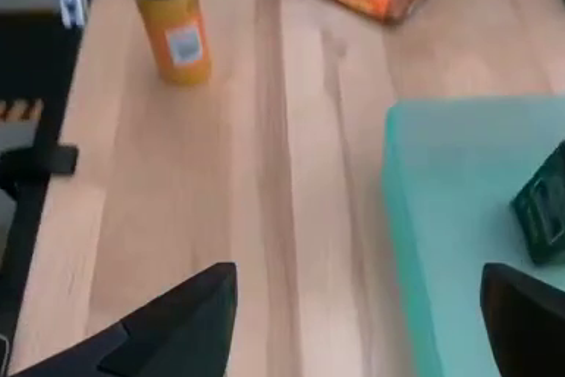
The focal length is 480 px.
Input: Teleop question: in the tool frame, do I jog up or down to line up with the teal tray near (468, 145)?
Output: down
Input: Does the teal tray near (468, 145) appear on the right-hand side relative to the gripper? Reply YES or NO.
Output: YES
